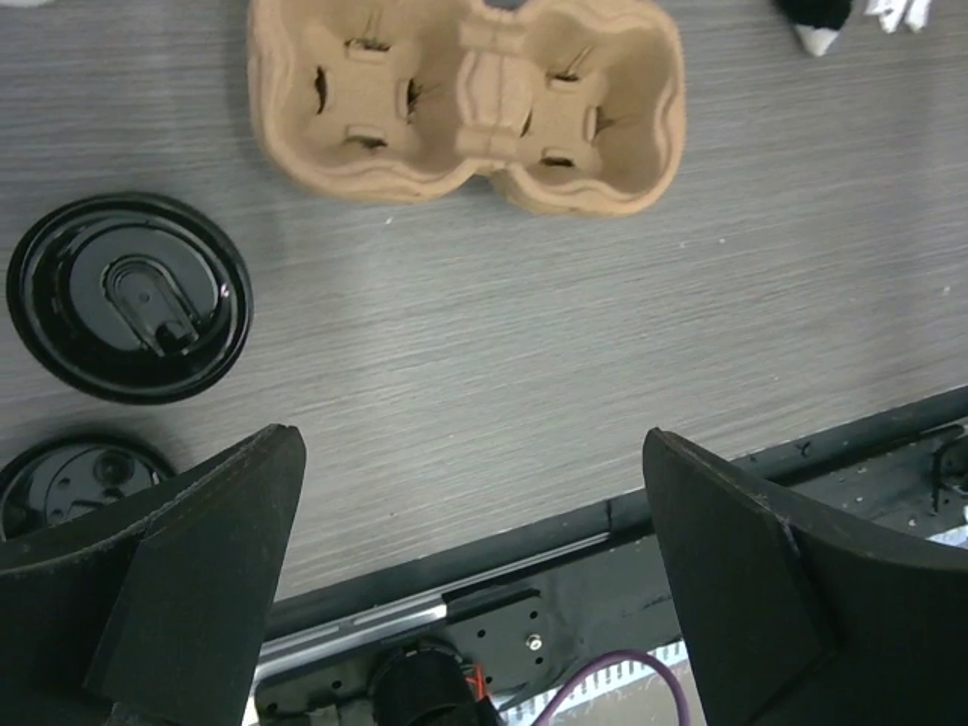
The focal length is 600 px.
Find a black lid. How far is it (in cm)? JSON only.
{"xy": [129, 291], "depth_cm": 25.4}
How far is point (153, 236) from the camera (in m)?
0.248
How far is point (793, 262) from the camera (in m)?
0.447
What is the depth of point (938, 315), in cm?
51.6
